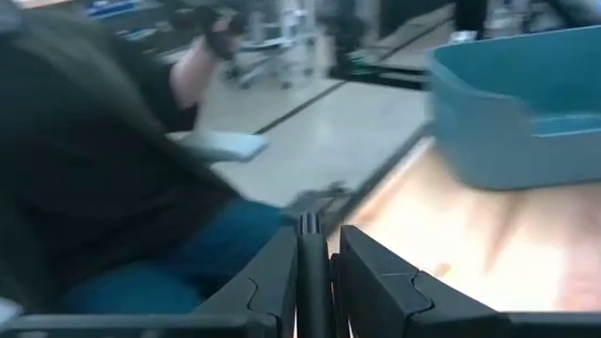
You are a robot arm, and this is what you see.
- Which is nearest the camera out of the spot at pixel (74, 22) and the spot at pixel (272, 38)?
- the spot at pixel (74, 22)
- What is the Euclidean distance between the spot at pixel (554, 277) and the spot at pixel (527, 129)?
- My estimate is 13.5cm.
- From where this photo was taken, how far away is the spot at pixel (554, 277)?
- About 30.8cm.
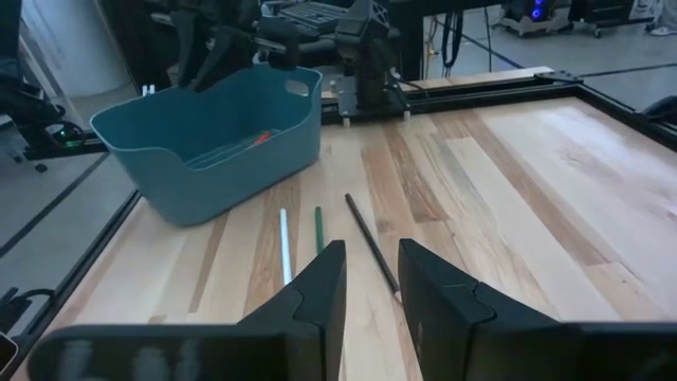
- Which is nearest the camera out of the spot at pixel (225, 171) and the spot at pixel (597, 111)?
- the spot at pixel (225, 171)
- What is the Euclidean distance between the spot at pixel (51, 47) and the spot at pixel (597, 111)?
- My estimate is 405.5cm.
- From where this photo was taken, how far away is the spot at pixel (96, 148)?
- About 62.5cm.
